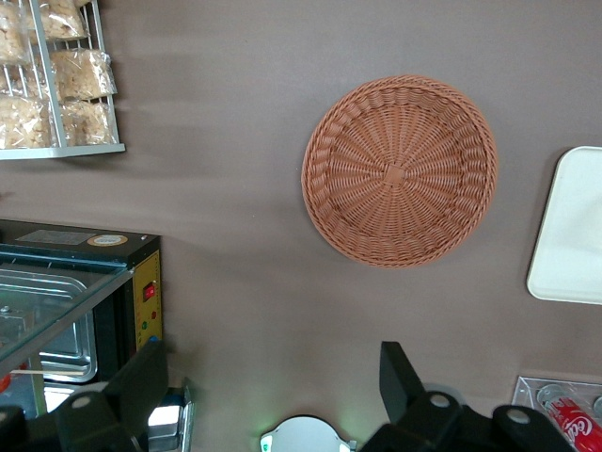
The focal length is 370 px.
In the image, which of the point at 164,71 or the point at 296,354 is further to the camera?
the point at 296,354

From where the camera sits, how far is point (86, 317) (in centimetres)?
59.4

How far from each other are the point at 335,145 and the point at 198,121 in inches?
9.15

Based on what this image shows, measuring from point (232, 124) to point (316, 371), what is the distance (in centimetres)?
49.1

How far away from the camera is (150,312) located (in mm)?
651

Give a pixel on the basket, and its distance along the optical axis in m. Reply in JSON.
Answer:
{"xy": [398, 171], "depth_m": 0.592}

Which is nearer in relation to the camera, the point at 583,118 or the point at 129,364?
the point at 129,364

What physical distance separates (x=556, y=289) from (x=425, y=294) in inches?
8.92

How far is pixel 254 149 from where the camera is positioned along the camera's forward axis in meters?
0.61

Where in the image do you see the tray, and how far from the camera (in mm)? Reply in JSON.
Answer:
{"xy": [568, 226], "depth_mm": 610}

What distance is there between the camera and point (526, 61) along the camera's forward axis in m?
0.55

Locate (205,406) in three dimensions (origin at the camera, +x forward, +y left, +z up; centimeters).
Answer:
(76.4, 20.6, -36.9)

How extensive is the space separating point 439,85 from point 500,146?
0.16 meters

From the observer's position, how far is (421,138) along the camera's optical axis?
22.69 inches

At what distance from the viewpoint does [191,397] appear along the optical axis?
760mm

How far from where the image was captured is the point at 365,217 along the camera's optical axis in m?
0.62

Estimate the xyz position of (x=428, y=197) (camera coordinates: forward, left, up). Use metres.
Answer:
(0.601, -0.206, 0.055)

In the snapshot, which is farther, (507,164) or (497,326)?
(497,326)

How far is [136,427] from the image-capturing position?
12.2cm
